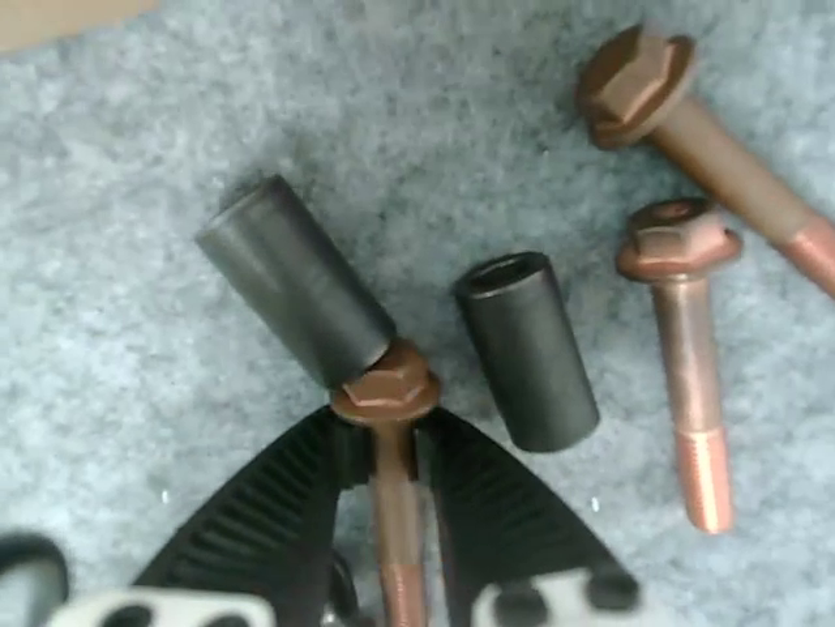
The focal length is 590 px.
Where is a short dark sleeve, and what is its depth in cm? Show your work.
Pixel: (525, 352)
Edge pixels: (494, 259), (568, 447)
Span in pixels = √((568 - 494)² + (447 - 259)²) = 202 px
Actual span ≈ 3.7 cm
Distance = focal length · actual span / span in pixels = 590 · 3.7 / 202 = 10.8 cm
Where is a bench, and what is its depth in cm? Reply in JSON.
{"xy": [313, 92], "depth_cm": 10.2}
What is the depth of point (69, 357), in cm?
11.3
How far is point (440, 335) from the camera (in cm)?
11.7
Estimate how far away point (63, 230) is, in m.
0.11
